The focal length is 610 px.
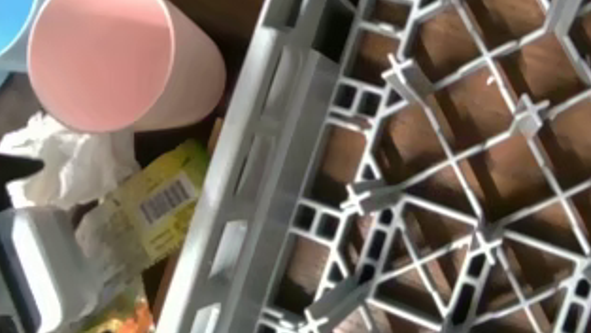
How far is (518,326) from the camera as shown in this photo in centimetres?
29.7

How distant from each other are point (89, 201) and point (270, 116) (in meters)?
0.124

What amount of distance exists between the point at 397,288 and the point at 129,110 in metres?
0.163

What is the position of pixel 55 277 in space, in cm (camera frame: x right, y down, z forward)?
(-7.9, 3.7, 21.1)

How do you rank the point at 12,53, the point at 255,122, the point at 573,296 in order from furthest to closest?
the point at 12,53
the point at 573,296
the point at 255,122

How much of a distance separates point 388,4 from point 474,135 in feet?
0.272

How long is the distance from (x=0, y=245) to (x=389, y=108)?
187 millimetres

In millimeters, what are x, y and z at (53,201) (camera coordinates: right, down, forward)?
(-126, 18, 332)

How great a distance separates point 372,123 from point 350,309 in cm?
9.4

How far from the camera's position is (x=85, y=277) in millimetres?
229

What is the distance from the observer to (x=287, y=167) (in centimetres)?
29.8

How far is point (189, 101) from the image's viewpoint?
31.9 centimetres

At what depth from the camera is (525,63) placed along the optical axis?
0.983 ft

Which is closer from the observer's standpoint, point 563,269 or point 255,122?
point 255,122

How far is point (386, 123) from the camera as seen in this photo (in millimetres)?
321

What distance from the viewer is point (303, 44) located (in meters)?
0.271

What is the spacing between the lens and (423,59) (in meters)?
0.317

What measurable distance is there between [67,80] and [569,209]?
0.246 meters

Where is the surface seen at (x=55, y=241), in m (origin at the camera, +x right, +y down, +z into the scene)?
(-0.083, 0.026, 0.221)

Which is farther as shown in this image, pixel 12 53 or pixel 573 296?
pixel 12 53

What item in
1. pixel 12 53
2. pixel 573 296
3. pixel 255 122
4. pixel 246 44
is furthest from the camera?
pixel 246 44

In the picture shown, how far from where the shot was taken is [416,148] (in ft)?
1.039

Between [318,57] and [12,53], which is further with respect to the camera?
[12,53]
